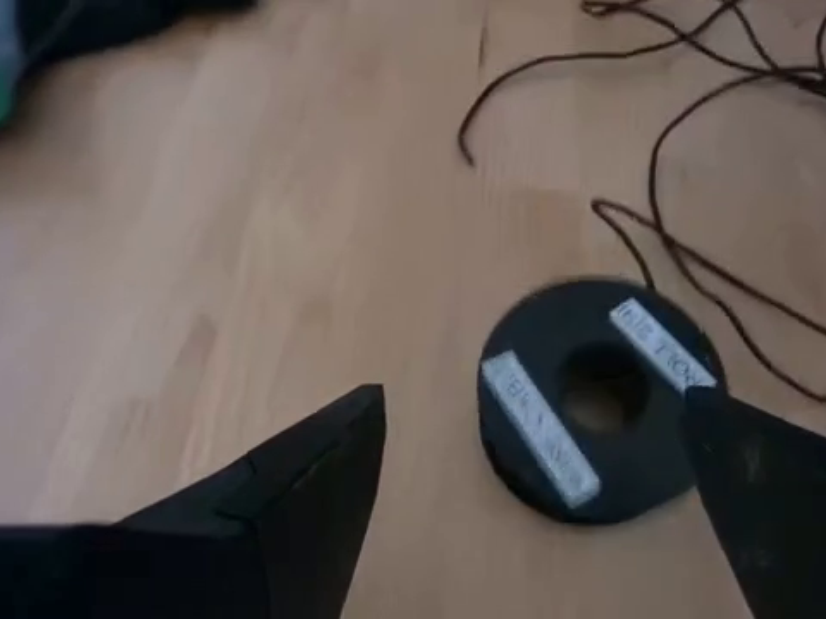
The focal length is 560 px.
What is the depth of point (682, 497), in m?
0.172
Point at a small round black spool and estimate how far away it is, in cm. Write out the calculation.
Pixel: (575, 351)
Edges: (555, 519), (630, 285)
Size in pixels = √((630 − 555)² + (519 − 285)²) = 246 px
Physical size ≈ 7.2 cm
Distance = focal length × physical size / size in pixels = 560 × 7.2 / 246 = 16.4 cm
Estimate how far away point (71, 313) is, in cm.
20.7
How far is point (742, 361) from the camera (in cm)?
19.2
